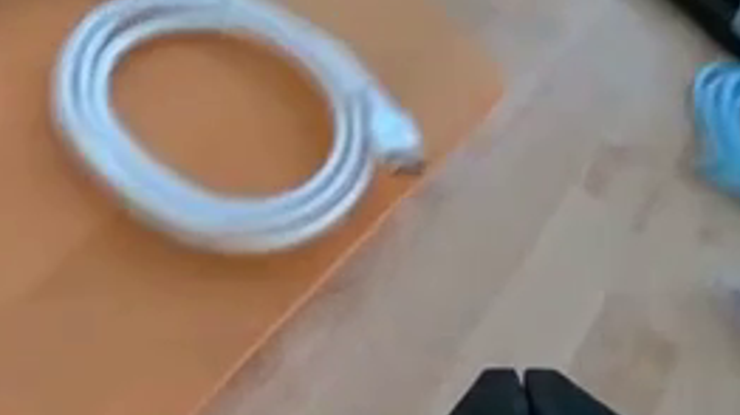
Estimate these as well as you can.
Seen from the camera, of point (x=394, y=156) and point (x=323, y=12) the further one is point (x=323, y=12).
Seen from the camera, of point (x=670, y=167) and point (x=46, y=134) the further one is point (x=670, y=167).
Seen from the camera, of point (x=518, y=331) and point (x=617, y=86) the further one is point (x=617, y=86).
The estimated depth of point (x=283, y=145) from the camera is 41.5cm.
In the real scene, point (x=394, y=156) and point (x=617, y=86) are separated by 25.0cm, point to point.
